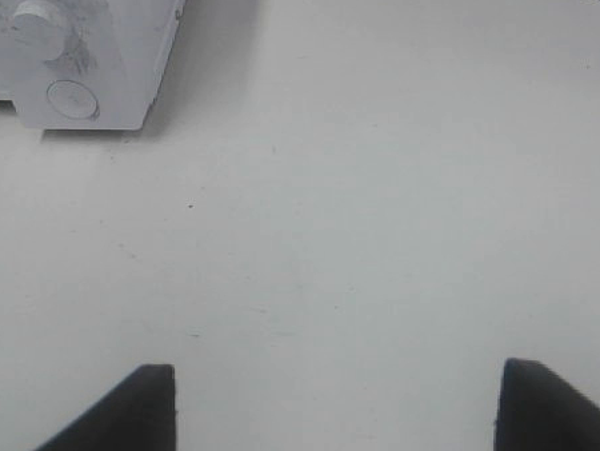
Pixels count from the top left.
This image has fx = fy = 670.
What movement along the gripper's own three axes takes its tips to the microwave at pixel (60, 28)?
left 16.9 centimeters / up 4.3 centimeters / forward 35.6 centimeters
